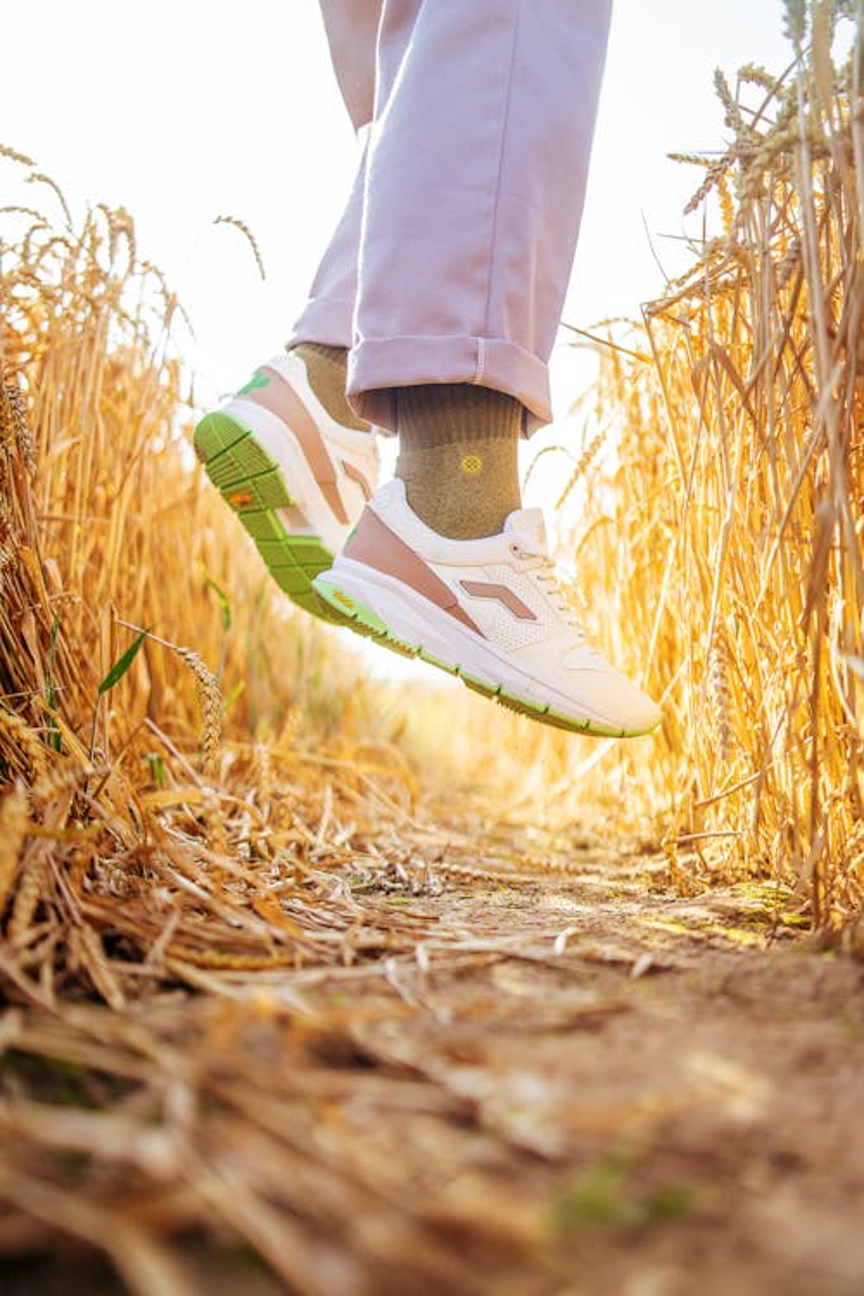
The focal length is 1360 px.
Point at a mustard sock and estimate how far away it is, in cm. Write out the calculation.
Pixel: (458, 457)
Opposite edges: (443, 384), (477, 538)
Span in the image = sqrt((477 - 443)^2 + (538 - 384)^2) = 158 px
Actual span ≈ 11.5 cm
Depth = focal length * actual span / span in the image = 1360 * 11.5 / 158 = 99.0 cm
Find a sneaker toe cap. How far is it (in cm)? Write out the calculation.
Pixel: (617, 700)
Opposite edges: (572, 673), (657, 724)
Span in the image = sqrt((657 - 572)^2 + (724 - 673)^2) = 99 px
Actual span ≈ 7.1 cm
Depth = focal length * actual span / span in the image = 1360 * 7.1 / 99 = 97.5 cm
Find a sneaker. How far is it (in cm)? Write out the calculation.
Pixel: (481, 616)
Opposite edges: (353, 536), (657, 723)
Span in the image = sqrt((657 - 353)^2 + (723 - 536)^2) = 357 px
Actual span ≈ 26.3 cm
Depth = focal length * actual span / span in the image = 1360 * 26.3 / 357 = 100.2 cm
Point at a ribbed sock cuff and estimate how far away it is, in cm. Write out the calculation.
Pixel: (455, 415)
Opposite edges: (396, 415), (520, 415)
Span in the image = 520 - 396 = 124 px
Actual span ≈ 9.0 cm
Depth = focal length * actual span / span in the image = 1360 * 9.0 / 124 = 98.7 cm
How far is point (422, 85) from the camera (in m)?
0.92
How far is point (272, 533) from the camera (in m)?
1.13
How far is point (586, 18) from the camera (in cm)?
93.7
